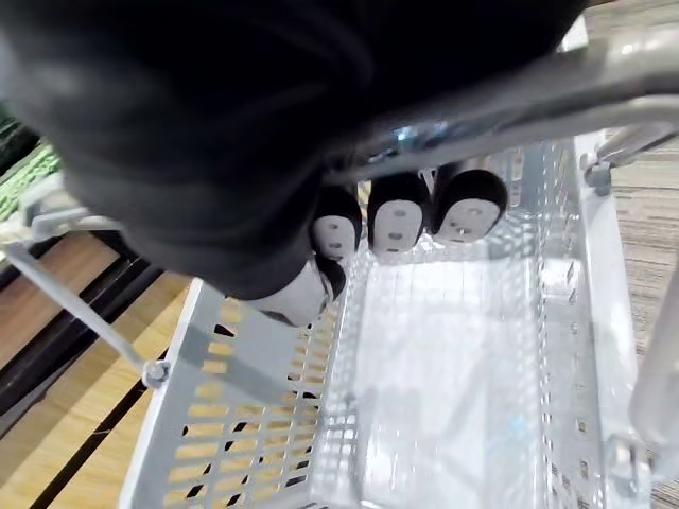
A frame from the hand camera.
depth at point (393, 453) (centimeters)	32.3
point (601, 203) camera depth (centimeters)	15.2
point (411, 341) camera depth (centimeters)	35.4
